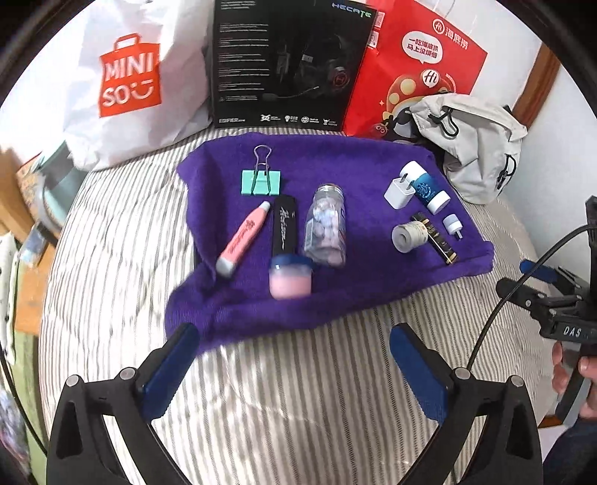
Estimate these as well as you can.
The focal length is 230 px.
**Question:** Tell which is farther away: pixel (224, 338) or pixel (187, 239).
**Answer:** Pixel (187, 239).

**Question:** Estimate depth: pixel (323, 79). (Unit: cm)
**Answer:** Around 25.7 centimeters.

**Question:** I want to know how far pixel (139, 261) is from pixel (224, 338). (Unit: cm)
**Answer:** Around 12.3 centimeters.

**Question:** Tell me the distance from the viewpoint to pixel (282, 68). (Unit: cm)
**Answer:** Around 23.5 centimeters.

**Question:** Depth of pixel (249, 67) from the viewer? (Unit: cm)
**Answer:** Around 22.6 centimeters.

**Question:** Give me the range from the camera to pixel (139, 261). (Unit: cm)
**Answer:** Around 19.5 centimeters.

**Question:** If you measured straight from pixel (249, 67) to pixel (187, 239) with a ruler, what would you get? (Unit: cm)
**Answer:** Around 24.6 centimeters.

